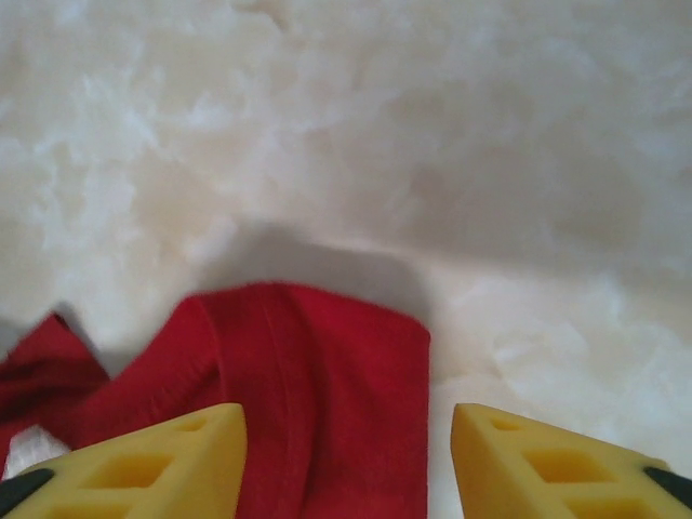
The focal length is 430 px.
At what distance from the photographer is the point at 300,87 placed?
18.2 cm

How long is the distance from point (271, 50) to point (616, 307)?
0.573 ft

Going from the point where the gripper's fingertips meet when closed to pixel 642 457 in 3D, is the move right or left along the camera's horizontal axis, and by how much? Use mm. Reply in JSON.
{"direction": "right", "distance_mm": 47}

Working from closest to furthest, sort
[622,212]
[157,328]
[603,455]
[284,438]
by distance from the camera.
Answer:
1. [603,455]
2. [284,438]
3. [622,212]
4. [157,328]

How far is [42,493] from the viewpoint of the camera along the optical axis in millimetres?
58

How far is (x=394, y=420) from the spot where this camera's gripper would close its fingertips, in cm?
5.4

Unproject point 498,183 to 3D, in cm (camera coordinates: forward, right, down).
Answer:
(16.6, 6.0, -3.2)

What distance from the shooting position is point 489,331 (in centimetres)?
16.2

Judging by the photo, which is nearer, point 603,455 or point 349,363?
point 603,455

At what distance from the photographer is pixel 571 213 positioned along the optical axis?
16.1 centimetres

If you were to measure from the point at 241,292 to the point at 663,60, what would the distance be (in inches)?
7.13

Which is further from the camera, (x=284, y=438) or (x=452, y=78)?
(x=452, y=78)

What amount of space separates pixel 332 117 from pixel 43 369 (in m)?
0.166

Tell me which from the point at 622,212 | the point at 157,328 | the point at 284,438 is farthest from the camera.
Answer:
the point at 157,328

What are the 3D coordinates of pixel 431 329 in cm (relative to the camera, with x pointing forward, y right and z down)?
(16.6, 3.3, 2.5)

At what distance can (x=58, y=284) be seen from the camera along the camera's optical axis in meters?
0.192

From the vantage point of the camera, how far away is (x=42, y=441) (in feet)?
0.513

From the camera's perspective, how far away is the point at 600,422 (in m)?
0.154

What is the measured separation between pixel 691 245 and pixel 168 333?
7.72 inches

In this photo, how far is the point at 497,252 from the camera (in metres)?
0.164

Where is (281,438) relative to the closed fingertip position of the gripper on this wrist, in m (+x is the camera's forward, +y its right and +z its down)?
(0.040, -0.021, 0.020)

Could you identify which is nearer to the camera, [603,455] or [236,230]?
[603,455]

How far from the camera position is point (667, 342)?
15.3 centimetres

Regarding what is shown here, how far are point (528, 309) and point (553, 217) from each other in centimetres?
3.7

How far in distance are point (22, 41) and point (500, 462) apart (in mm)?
268

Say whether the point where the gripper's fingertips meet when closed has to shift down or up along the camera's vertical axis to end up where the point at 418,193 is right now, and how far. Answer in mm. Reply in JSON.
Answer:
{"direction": "up", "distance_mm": 64}

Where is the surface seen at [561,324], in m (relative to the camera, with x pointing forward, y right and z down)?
(0.159, 0.081, 0.023)
